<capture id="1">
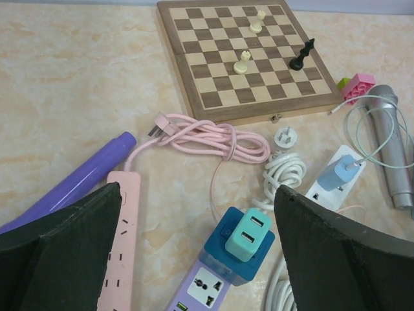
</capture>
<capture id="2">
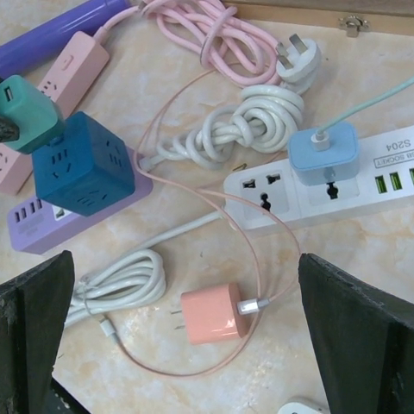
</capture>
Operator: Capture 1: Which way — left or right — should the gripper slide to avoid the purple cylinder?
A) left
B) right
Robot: B)
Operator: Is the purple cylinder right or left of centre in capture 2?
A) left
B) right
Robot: A)
